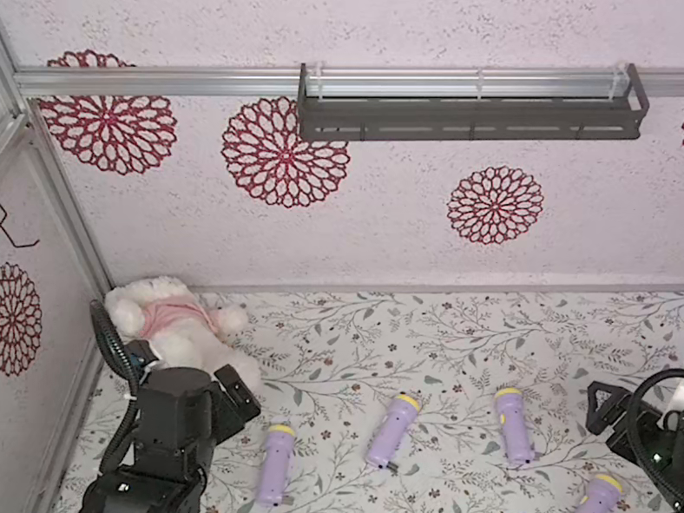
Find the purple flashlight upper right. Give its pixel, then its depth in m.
(509, 404), 1.026 m
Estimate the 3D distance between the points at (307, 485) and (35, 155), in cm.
66.9
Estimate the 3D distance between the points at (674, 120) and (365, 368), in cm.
63.8
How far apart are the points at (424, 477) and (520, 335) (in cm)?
34.3
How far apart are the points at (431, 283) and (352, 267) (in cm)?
15.7
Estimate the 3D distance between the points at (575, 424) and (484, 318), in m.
0.27
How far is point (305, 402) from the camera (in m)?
1.08
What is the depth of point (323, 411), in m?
1.06
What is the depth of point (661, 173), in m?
1.09
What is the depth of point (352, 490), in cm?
97.4
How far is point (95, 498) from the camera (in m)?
0.55
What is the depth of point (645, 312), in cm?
120.4
